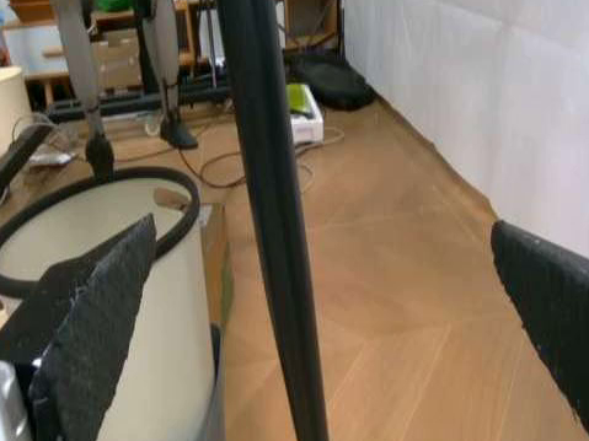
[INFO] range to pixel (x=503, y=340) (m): 0.9
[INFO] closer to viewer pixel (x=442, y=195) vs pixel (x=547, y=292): pixel (x=547, y=292)
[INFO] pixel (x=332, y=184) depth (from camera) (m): 1.4
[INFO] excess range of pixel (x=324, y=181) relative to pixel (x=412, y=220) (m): 0.2
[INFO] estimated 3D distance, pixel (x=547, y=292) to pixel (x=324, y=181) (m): 1.3
